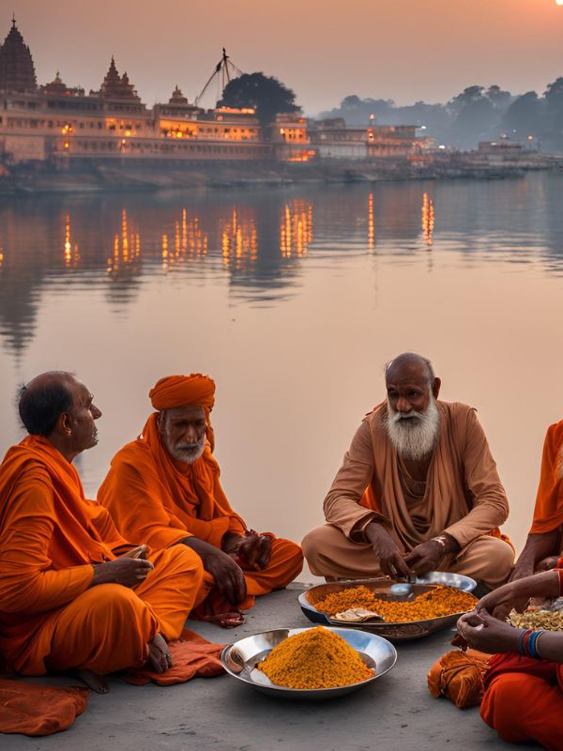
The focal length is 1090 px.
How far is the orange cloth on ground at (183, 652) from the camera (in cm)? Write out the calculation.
Edge pixels: (124, 676), (220, 656)
Actual size: about 25.3 cm
Apparent size = sqrt((220 - 124)^2 + (676 - 656)^2) = 98 px
Depth = focal length * actual size / apparent size = 1090 * 25.3 / 98 = 281.4 cm
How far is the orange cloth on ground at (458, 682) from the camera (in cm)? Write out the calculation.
Edge pixels: (426, 678), (483, 678)
Actual size: about 13.6 cm
Apparent size = 483 - 426 = 57 px
Depth = focal length * actual size / apparent size = 1090 * 13.6 / 57 = 260.1 cm
